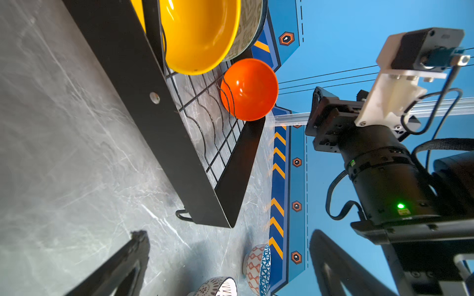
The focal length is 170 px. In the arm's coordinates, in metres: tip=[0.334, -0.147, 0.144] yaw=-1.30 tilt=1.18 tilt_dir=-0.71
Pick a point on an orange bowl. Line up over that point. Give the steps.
Orange bowl: pixel (248, 90)
Where the gripper would land: (99, 210)
Error right in the image ≈ 0.223 m
Error up in the image ≈ 0.175 m
Image right, in the arm's axes = (cos(yaw), sin(yaw)) = (cos(-1.30), sin(-1.30)) = (0.267, -0.964)
Image up, in the arm's axes = (-sin(yaw), cos(yaw)) = (0.964, 0.267)
Move = error right × image right + error up × image up = 0.223 × (0.267, -0.964) + 0.175 × (0.964, 0.267) = (0.228, -0.168) m
New position = tip + move = (0.334, -0.147) + (0.228, -0.168) = (0.562, -0.315) m
Distance to move = √(0.228² + (-0.168)²) = 0.283 m
Lined up already (within 0.02 m)? 0.283 ≥ 0.02, so no
